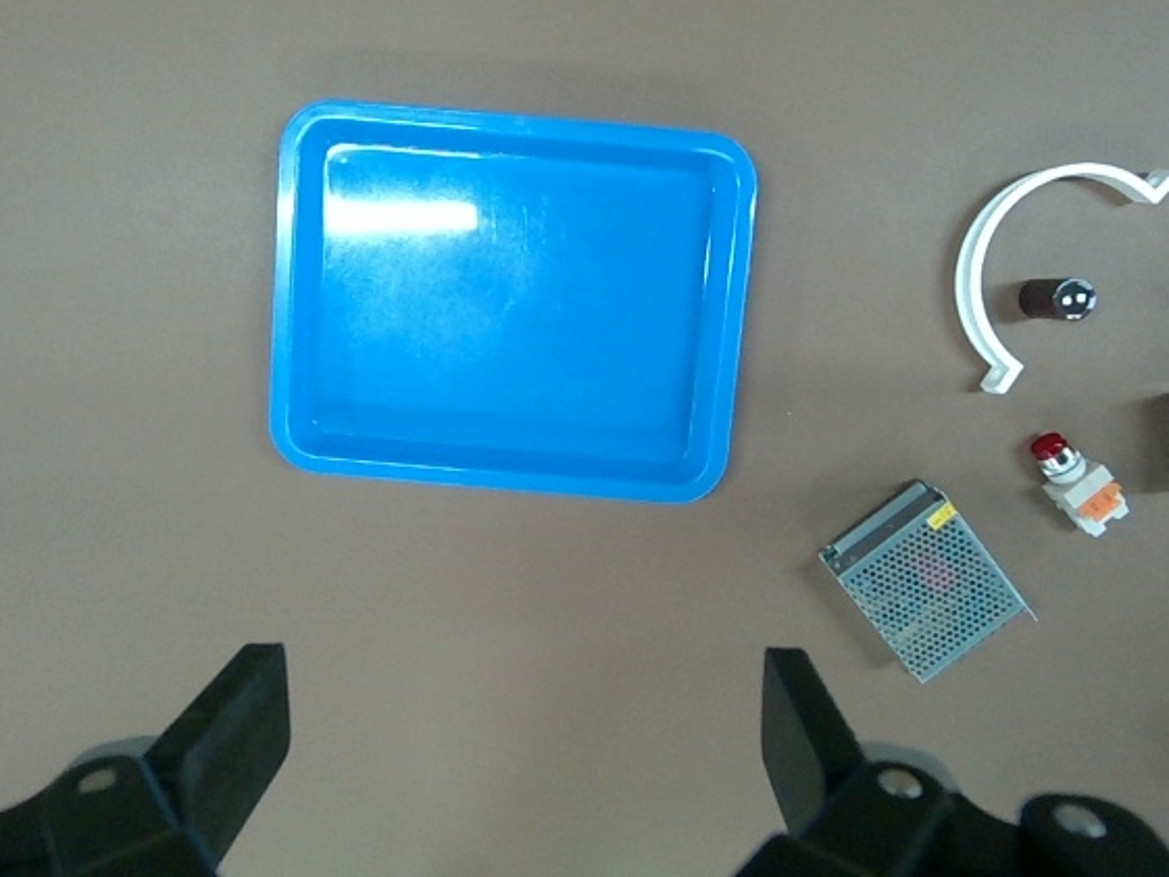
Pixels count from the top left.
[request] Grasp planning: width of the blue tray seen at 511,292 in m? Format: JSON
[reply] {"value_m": 0.334}
